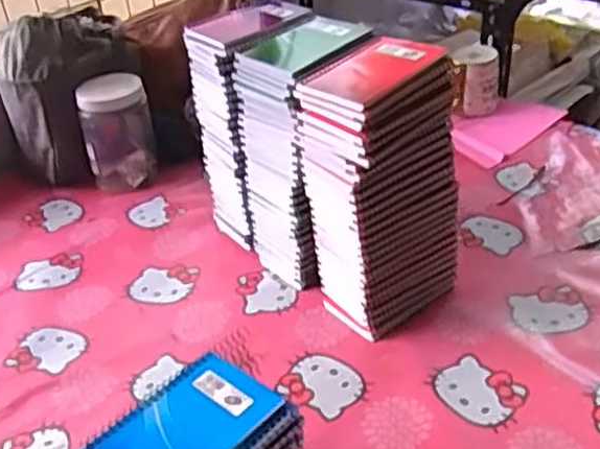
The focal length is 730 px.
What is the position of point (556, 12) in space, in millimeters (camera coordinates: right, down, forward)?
(623, -518, 1783)

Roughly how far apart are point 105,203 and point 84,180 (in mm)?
68

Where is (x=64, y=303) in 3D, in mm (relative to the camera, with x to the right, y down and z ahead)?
(-288, 96, 889)

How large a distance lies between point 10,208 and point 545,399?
2.523ft

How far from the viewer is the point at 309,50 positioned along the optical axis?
789 mm

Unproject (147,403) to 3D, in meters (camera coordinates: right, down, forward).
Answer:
(-0.115, 0.134, 0.559)

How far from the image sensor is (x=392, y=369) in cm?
75.9

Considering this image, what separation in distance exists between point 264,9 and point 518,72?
67.7 centimetres

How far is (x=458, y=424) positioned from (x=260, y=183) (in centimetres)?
33.4

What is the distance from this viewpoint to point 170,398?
1.858 ft

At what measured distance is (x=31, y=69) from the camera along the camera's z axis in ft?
3.330

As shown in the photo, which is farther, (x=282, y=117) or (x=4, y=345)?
(x=4, y=345)

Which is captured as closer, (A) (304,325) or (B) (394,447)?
(B) (394,447)

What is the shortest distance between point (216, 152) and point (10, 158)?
39.2cm

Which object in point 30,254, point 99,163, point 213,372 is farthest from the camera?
point 99,163

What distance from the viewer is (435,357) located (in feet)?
2.521

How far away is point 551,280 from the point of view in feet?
2.788

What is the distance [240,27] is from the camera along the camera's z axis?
87.7 cm

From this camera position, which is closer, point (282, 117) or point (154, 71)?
point (282, 117)

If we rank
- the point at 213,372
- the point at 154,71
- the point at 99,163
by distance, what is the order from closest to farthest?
the point at 213,372
the point at 99,163
the point at 154,71

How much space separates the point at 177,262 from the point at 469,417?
408 mm

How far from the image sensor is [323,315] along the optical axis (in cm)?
83.2

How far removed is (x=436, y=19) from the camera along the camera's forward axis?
1.778 meters
